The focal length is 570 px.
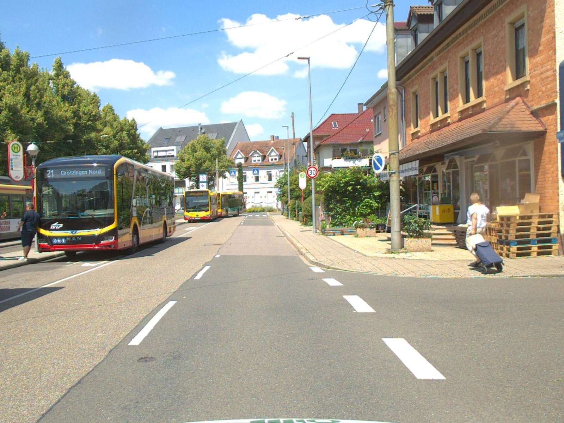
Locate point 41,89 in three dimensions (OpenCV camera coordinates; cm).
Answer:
(-1836, -885, 4281)

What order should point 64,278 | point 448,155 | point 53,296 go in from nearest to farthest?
point 53,296
point 64,278
point 448,155

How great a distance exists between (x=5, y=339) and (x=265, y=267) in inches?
350

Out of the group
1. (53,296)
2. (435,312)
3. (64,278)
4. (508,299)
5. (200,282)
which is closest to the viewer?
(435,312)

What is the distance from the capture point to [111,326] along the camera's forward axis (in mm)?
7266

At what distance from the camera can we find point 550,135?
1496cm

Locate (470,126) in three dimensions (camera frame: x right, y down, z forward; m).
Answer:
(5.95, -2.58, 18.15)

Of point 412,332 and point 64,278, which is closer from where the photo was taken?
point 412,332

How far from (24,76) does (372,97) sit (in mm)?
25669

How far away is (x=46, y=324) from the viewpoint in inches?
299

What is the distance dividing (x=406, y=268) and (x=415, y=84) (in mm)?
15128

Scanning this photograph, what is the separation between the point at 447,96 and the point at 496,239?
28.8 ft

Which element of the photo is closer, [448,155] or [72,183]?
[72,183]

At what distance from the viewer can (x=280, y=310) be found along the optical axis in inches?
318

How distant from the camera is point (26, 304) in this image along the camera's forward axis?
9177 mm

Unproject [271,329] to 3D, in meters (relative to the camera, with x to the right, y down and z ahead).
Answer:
(-0.13, 1.37, 6.93)

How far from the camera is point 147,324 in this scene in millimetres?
7304

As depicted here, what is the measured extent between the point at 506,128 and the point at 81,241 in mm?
12562

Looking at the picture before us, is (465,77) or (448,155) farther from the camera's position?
(465,77)

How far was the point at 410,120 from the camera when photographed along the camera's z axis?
27.8 m

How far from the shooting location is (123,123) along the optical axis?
63.6m

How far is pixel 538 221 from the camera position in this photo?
14.4 meters

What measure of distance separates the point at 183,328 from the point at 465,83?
17053 mm
